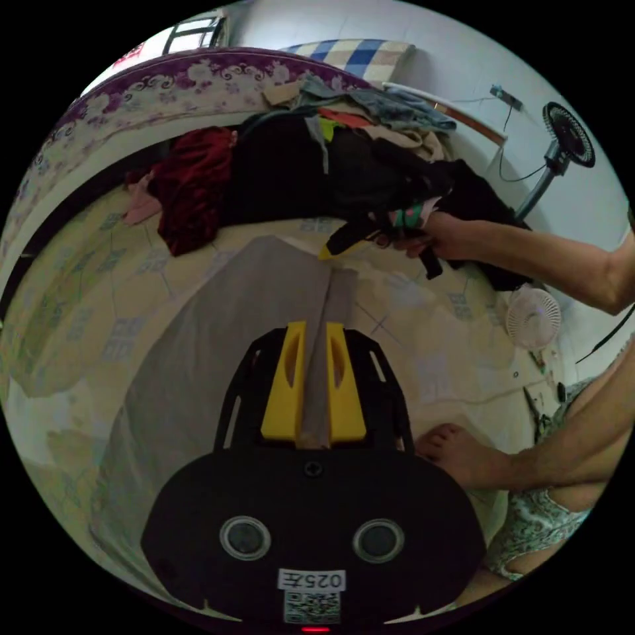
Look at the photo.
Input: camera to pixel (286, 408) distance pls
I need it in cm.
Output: 7.0 cm
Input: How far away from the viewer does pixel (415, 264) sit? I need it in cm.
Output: 40.6 cm
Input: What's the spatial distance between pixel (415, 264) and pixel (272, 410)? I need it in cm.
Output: 45.7 cm
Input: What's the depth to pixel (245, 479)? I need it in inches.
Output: 1.6 in
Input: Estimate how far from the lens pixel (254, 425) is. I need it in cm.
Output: 6.3 cm
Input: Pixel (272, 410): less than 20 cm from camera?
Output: yes
